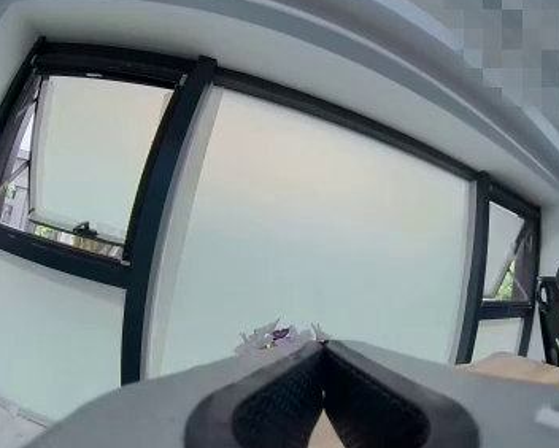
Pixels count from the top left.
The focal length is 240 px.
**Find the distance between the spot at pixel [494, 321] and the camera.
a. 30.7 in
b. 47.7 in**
b

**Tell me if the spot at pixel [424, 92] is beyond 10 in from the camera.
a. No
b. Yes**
b

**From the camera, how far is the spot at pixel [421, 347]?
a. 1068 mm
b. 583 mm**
a

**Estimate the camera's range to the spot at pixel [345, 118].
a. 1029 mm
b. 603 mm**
a

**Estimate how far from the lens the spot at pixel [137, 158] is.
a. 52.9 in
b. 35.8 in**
b

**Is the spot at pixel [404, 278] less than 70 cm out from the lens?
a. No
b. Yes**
a

